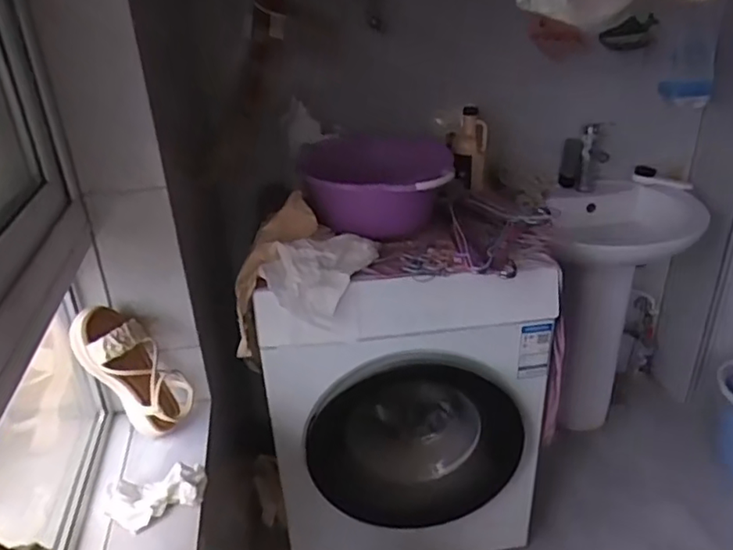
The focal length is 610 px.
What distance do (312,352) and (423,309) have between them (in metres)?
0.228

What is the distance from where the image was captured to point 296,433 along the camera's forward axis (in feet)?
4.257

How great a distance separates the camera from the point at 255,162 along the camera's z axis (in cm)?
164.3

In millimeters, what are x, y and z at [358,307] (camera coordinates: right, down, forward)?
(-16, 63, 1177)

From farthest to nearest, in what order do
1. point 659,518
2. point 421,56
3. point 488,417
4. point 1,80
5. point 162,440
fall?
1. point 659,518
2. point 421,56
3. point 488,417
4. point 162,440
5. point 1,80

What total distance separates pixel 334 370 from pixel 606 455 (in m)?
1.141

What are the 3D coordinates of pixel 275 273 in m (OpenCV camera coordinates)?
(-0.168, -0.002, 1.126)

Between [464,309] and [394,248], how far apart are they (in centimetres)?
19.9

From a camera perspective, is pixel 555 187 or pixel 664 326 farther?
pixel 664 326

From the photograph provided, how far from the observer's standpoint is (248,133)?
5.092ft

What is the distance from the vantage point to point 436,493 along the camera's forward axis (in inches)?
54.71

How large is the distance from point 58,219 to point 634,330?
1.902 metres

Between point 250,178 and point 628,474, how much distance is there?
4.701ft

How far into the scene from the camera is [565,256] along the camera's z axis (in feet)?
4.944

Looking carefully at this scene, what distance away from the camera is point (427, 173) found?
1.300 m

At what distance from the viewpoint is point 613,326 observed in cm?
178.4

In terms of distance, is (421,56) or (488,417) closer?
(488,417)

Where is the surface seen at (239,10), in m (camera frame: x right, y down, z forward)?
(-0.274, -0.570, 1.316)

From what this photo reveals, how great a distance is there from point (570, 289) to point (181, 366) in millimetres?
1014

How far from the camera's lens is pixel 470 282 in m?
1.160

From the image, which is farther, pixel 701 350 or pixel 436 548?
pixel 701 350

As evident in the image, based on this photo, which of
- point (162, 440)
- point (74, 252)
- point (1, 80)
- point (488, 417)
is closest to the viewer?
point (1, 80)

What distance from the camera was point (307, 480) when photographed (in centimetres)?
135.9
